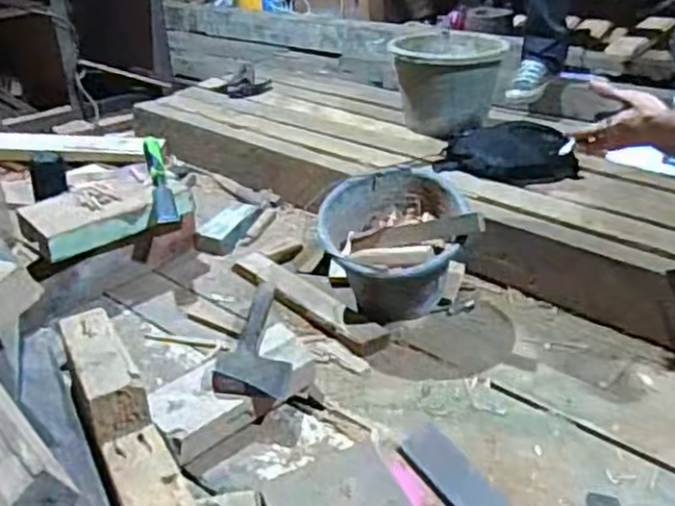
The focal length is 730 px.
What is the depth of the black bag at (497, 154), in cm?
149.9
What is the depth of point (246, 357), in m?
1.09
